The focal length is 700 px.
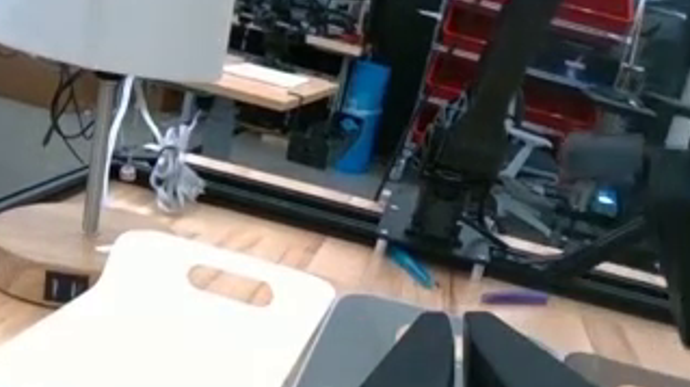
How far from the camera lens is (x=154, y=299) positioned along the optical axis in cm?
42.0

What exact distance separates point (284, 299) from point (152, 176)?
366 mm

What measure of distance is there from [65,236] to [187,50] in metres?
0.174

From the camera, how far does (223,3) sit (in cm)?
50.1

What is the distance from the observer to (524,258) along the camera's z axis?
2.494ft

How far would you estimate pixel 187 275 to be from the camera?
444 millimetres

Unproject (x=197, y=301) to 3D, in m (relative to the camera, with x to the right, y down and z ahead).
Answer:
(-0.090, 0.067, 0.437)

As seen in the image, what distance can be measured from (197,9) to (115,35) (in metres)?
0.061

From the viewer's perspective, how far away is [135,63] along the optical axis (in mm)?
454

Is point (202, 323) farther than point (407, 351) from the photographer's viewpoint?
Yes

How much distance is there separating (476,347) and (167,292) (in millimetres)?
360

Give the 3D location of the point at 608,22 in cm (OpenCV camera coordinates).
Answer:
(128.7, -82.9, 335.4)

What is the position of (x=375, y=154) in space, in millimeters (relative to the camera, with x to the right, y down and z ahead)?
(164, -198, 3658)

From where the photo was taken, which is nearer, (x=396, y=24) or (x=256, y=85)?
(x=256, y=85)

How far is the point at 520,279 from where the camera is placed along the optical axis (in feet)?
2.466

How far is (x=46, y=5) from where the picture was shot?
443mm

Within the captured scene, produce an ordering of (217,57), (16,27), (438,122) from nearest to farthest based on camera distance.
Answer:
(16,27) < (217,57) < (438,122)

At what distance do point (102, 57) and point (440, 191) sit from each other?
1.324 feet

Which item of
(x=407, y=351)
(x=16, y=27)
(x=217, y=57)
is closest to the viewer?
(x=407, y=351)

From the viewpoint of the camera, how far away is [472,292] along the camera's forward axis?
697mm

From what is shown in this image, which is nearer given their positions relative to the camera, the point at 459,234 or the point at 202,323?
the point at 202,323

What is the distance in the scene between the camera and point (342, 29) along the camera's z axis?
140.32 inches

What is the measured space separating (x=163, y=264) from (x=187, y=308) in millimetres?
30
